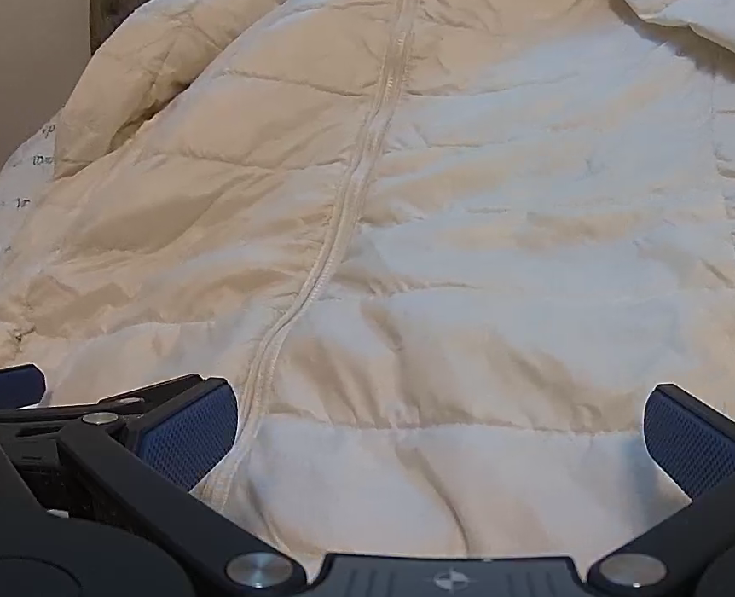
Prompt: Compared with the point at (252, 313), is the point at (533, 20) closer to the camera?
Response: nope

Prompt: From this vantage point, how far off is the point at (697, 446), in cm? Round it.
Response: 10

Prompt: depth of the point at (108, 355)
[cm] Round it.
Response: 30

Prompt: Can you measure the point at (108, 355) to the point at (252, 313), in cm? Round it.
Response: 9

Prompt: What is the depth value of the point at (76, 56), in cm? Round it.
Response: 101

